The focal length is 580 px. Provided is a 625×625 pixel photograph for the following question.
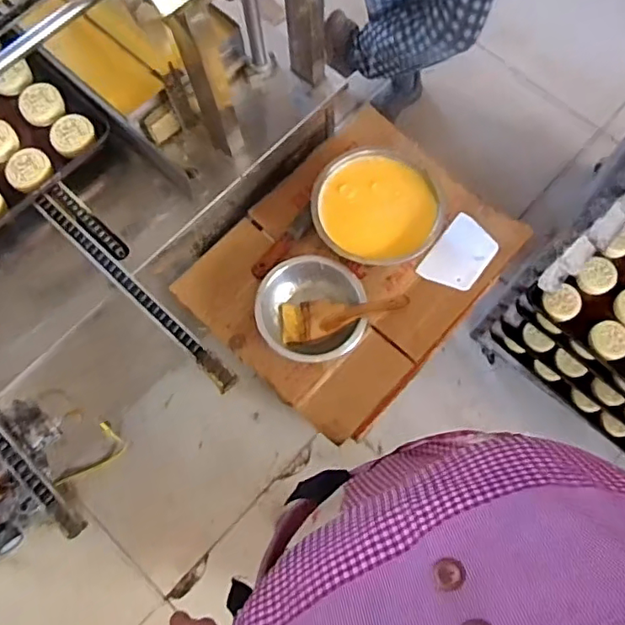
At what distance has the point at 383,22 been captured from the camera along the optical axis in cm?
141.6

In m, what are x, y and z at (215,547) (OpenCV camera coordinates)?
(-0.238, 0.576, 1.407)

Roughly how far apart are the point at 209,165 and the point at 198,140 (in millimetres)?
48

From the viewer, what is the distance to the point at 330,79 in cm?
104.9

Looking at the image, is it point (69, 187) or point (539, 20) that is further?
point (539, 20)

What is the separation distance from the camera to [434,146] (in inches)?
70.27

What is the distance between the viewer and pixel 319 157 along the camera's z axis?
1.12m

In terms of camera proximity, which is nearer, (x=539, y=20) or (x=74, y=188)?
(x=74, y=188)

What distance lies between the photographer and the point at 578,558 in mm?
262

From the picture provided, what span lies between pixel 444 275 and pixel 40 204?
0.70 meters

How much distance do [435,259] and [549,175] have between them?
2.877 feet

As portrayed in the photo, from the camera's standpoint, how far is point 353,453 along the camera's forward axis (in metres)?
1.42

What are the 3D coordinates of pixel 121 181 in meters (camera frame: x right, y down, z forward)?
(-0.341, -0.234, 1.027)

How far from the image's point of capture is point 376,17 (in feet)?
4.70

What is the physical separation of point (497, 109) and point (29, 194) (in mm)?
1318

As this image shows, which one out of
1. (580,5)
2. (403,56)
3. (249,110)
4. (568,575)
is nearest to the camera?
(568,575)

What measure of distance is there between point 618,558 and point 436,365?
1.24 m

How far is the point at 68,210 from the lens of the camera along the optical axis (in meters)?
0.94

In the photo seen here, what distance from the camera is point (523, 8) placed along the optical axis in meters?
2.20

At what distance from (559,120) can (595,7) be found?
836mm

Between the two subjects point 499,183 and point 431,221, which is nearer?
point 431,221

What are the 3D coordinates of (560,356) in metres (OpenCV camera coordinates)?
(0.536, 0.096, 1.242)

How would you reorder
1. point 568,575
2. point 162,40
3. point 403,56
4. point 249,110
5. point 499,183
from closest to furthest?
point 568,575 → point 162,40 → point 249,110 → point 403,56 → point 499,183
